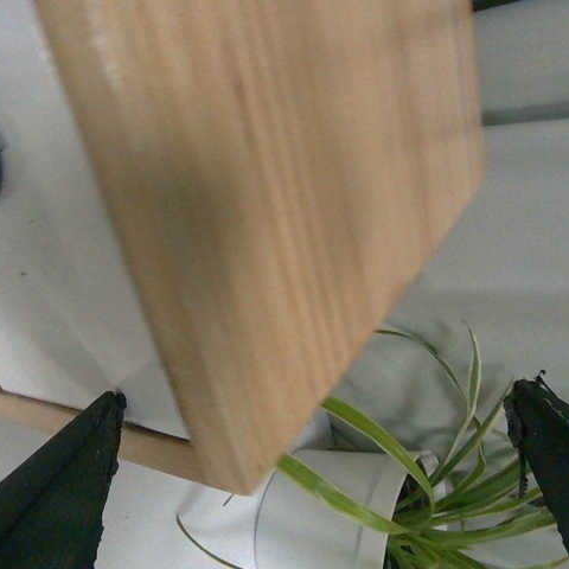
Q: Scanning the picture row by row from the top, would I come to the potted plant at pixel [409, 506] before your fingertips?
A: nope
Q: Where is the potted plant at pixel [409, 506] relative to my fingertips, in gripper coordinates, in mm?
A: right by 120 mm, down by 292 mm, forward by 179 mm
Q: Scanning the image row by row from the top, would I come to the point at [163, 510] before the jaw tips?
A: nope
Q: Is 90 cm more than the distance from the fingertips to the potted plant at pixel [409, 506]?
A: yep
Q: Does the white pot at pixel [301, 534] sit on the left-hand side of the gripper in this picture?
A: nope
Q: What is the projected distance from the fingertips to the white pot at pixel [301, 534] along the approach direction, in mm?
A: about 162 mm
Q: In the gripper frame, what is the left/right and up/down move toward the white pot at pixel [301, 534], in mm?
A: right by 27 mm, down by 303 mm
